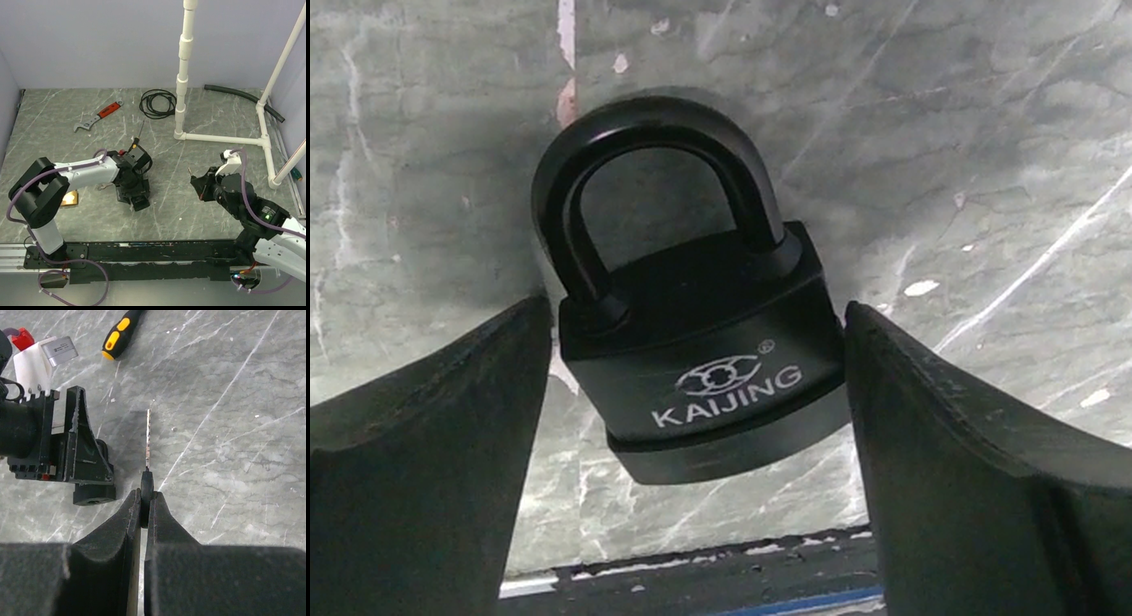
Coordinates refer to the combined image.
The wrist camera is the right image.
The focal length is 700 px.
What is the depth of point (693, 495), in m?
0.223
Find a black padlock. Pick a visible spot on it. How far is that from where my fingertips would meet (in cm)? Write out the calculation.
Where the fingertips would meet: pixel (696, 313), depth ≈ 14.9 cm
Black padlock: pixel (721, 382), depth ≈ 13.5 cm
Forward = object depth - fingertip depth = 13.5 - 14.9 = -1.4 cm
Right of the fingertips ≈ 0.5 cm
Down from the fingertips ≈ 1.2 cm
Total distance = √(forward² + right² + down²) = √((-1.4)² + 0.5² + 1.2²) = 1.9 cm
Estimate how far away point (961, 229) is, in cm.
16.1
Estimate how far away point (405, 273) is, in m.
0.136
